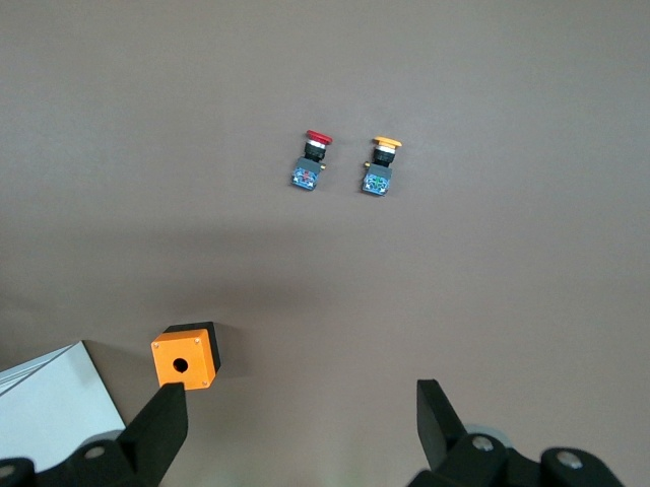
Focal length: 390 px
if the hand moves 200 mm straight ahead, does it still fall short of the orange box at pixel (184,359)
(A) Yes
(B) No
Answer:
A
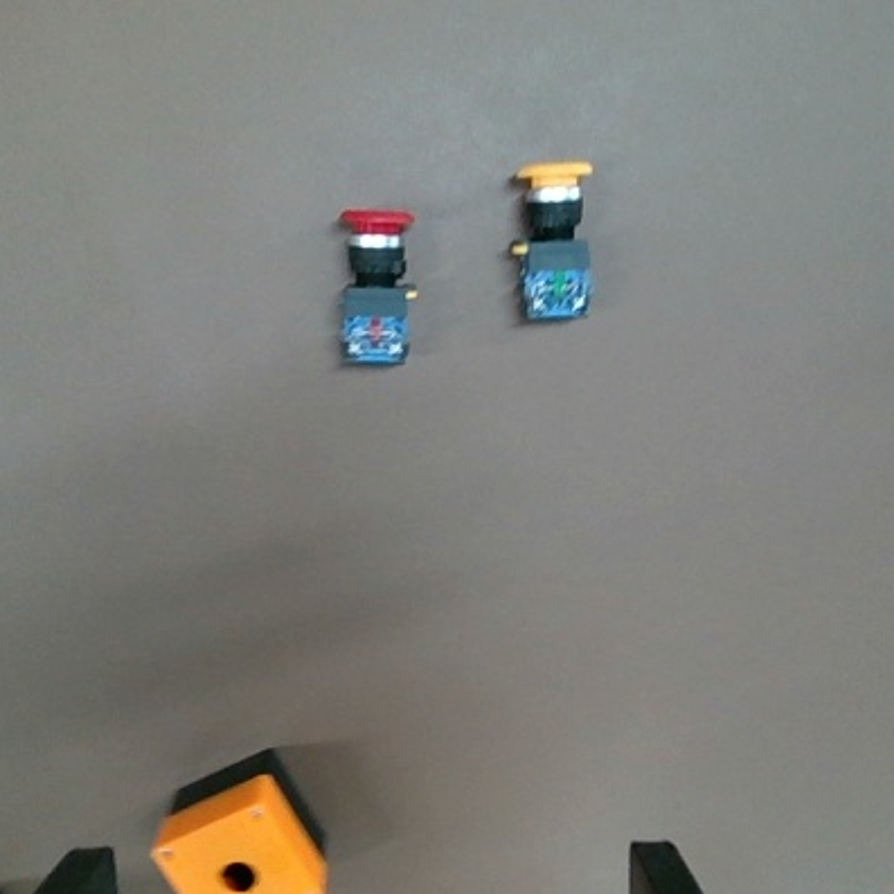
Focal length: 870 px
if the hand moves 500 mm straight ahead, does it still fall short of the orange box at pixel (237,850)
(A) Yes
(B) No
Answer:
B
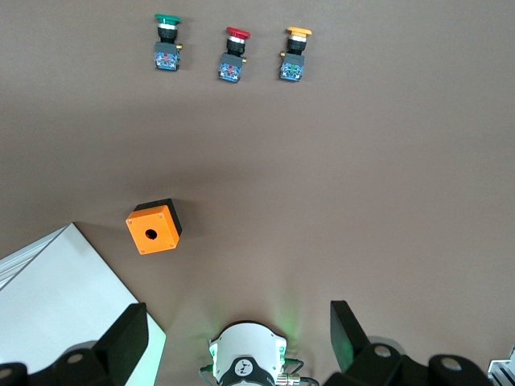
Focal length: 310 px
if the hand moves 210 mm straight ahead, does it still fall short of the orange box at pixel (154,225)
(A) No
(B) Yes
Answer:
B
